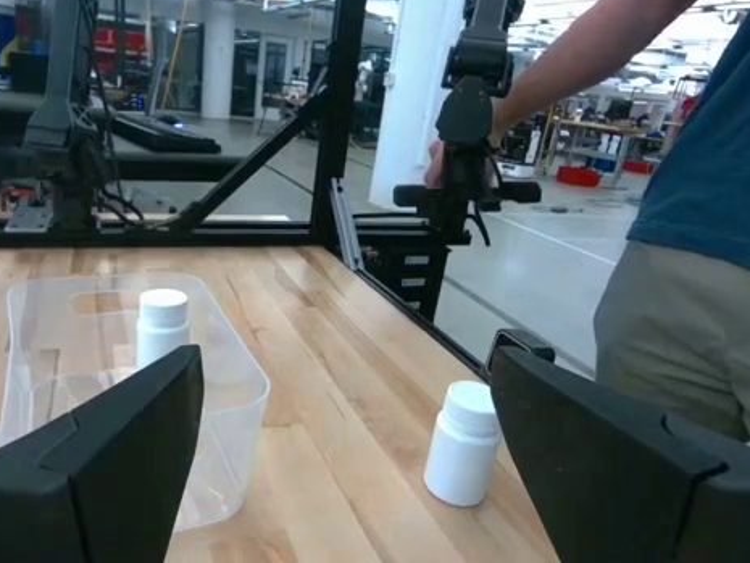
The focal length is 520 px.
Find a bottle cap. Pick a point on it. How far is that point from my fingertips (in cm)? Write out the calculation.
Where the fingertips would meet: pixel (351, 369), depth ≈ 11.0 cm
Bottle cap: pixel (468, 408), depth ≈ 27.8 cm
Forward = object depth − fingertip depth = 27.8 − 11.0 = 16.8 cm
Right of the fingertips ≈ 7.8 cm
Down from the fingertips ≈ 5.1 cm
Total distance = √(forward² + right² + down²) = √(16.8² + 7.8² + 5.1²) = 19.2 cm
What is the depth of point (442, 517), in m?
0.275
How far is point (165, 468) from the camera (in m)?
0.083
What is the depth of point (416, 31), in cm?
285.4
